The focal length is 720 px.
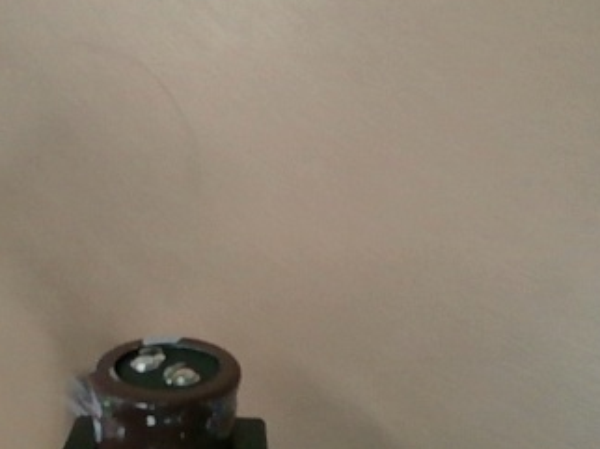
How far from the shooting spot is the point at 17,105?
0.24m

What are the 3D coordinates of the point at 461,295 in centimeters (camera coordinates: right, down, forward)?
(5.1, 2.3, 24.1)

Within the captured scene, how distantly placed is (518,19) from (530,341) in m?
0.10

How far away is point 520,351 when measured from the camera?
24.3 centimetres

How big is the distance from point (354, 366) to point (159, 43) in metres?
0.13

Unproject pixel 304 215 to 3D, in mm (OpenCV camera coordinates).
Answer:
(1, -3, 241)

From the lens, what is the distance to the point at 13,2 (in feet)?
0.78

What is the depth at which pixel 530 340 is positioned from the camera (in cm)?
24.2

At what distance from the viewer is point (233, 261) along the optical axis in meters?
0.24

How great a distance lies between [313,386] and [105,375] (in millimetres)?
116

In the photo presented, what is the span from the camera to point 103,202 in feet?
0.80

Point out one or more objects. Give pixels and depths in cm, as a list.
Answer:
- capacitor (168, 380): 14.1 cm

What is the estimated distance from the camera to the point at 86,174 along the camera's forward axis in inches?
9.52

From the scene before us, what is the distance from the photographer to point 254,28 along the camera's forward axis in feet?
0.77

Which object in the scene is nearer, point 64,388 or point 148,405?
point 148,405

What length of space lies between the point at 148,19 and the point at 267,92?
47 millimetres

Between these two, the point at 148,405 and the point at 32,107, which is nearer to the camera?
the point at 148,405
